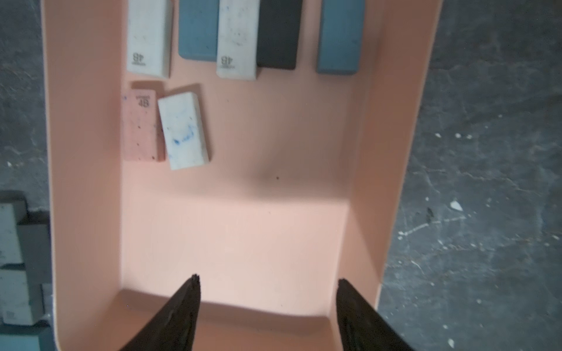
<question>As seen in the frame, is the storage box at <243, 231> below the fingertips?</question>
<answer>No.</answer>
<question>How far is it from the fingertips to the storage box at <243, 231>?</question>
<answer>It's 6cm.</answer>
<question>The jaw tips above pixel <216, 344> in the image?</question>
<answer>Yes.</answer>
